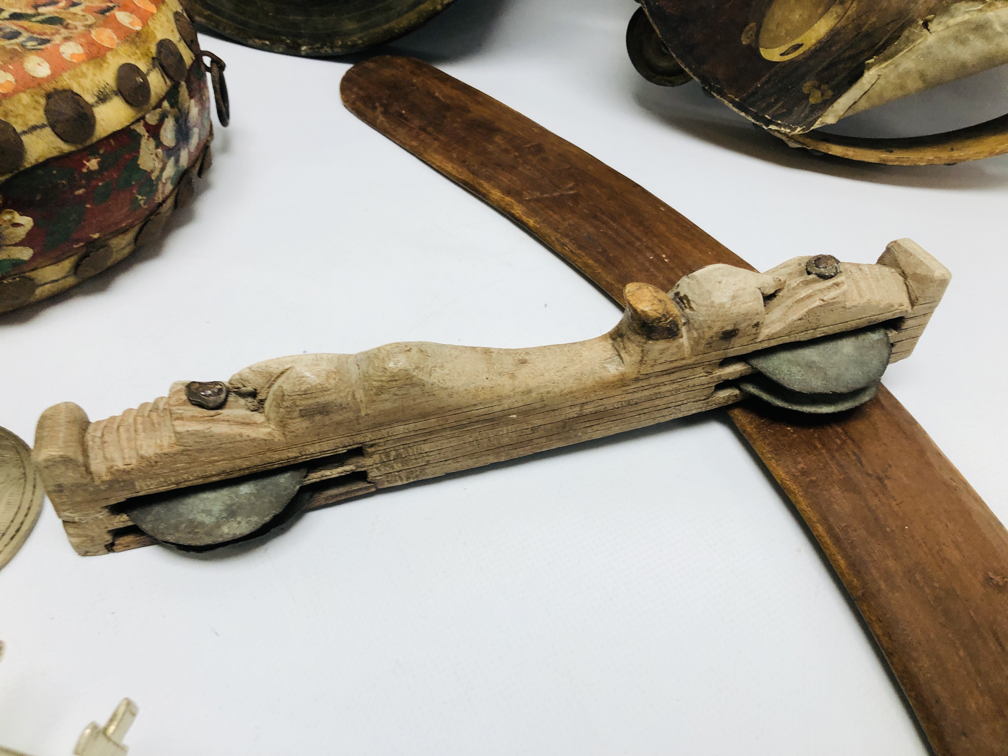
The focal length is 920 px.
Q: distance from camera to the metal cymbal disc at (x=216, y=509)?
A: 297 mm
Q: camera-to-pixel (x=292, y=228) minus camera-to-pixel (x=659, y=332)?
A: 125 mm
Q: What's the camera's distance to the carved wooden instrument at (x=465, y=395)?
A: 299 mm
Q: From the camera, how far is pixel (x=105, y=399)?
A: 359 mm
Q: Find the distance between pixel (x=504, y=253) and the camera.
A: 431 mm
Q: Measure the metal cymbal disc at (x=216, y=509) to pixel (x=659, y=332), straight line.
A: 157 mm
